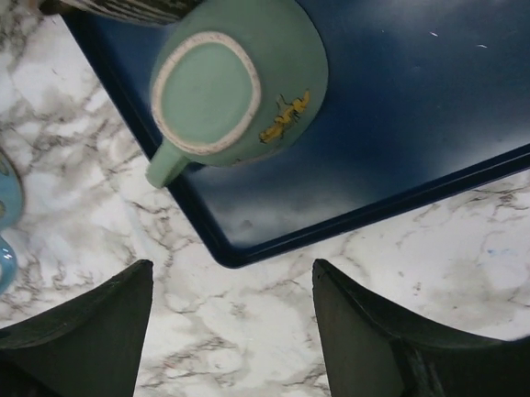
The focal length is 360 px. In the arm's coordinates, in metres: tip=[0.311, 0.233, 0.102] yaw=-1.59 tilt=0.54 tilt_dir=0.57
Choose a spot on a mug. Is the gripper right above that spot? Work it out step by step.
Mug: pixel (239, 82)
Going straight down, the gripper lands at: (279, 199)
Gap right in the picture: about -0.002 m
Gap up in the picture: about 0.072 m
Picture right, in the arm's axes = (cos(yaw), sin(yaw)) = (cos(-1.59), sin(-1.59)) = (-0.019, -1.000)
Picture up, in the arm's axes = (-sin(yaw), cos(yaw)) = (1.000, -0.019)
Move = gap right * picture right + gap up * picture up = -0.002 * (-0.019, -1.000) + 0.072 * (1.000, -0.019) = (0.072, 0.001) m
Goal = tip + move = (0.311, 0.233) + (0.072, 0.001) = (0.383, 0.234) m
Distance to move = sqrt(0.072^2 + 0.001^2) = 0.072 m
Lined up (within 0.02 m)? 0.072 >= 0.02, so no
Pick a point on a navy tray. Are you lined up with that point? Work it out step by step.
Navy tray: pixel (426, 118)
Going straight down, the gripper lands at: (279, 199)
Gap right in the picture: about 0.074 m
Gap up in the picture: about 0.052 m
Picture right, in the arm's axes = (cos(yaw), sin(yaw)) = (cos(-1.59), sin(-1.59)) = (-0.019, -1.000)
Picture up, in the arm's axes = (-sin(yaw), cos(yaw)) = (1.000, -0.019)
Move = gap right * picture right + gap up * picture up = 0.074 * (-0.019, -1.000) + 0.052 * (1.000, -0.019) = (0.051, -0.075) m
Goal = tip + move = (0.311, 0.233) + (0.051, -0.075) = (0.362, 0.158) m
Distance to move = sqrt(0.051^2 + (-0.075)^2) = 0.091 m
Lined up (within 0.02 m)? 0.091 >= 0.02, so no
